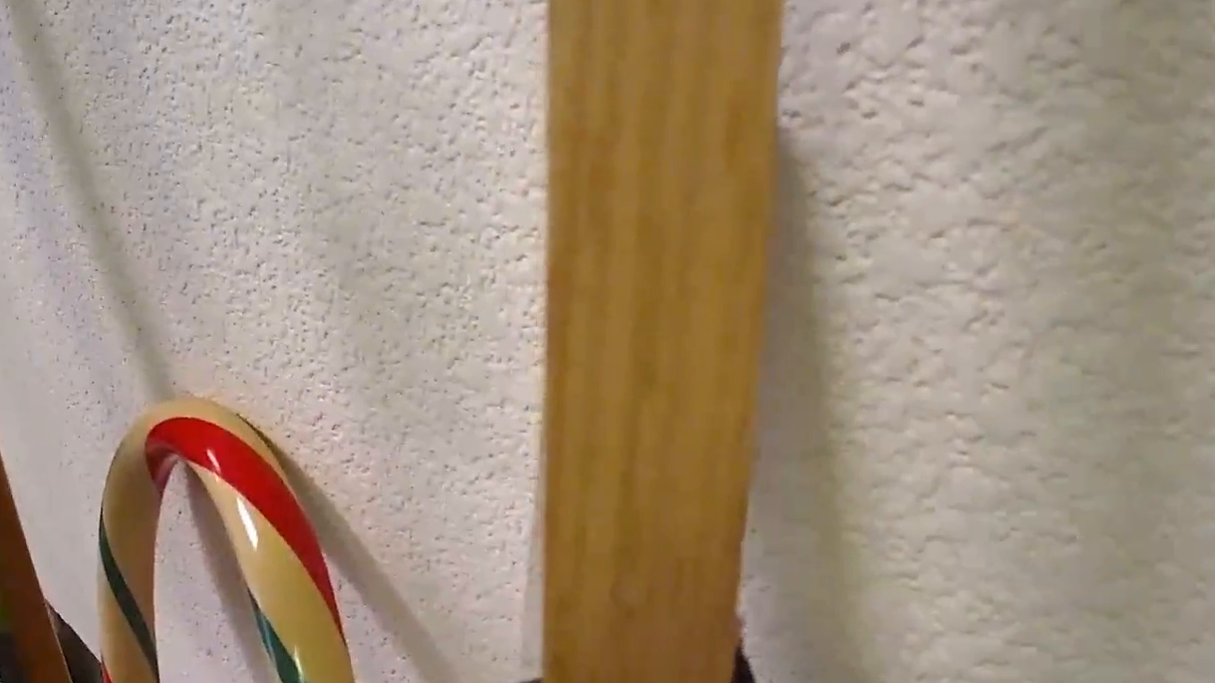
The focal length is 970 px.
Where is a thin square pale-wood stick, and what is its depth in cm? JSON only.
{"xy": [663, 110], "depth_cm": 8.9}
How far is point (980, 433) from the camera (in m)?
0.144
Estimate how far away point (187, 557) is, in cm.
42.3
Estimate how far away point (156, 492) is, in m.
0.374
